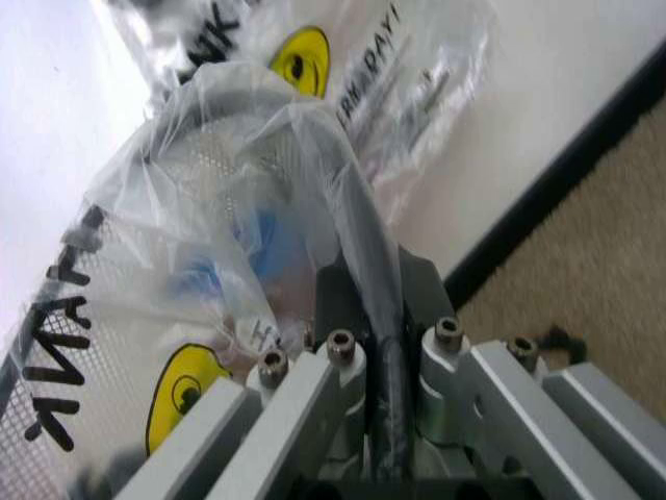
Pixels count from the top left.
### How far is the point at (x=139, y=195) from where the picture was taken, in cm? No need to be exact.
17 cm.

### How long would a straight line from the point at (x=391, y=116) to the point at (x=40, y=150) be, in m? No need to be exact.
Estimated: 0.39 m.

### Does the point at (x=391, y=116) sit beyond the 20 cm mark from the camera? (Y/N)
Y

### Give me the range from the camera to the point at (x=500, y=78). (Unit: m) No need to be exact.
I'd say 0.37 m.

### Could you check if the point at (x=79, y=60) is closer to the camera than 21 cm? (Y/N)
N

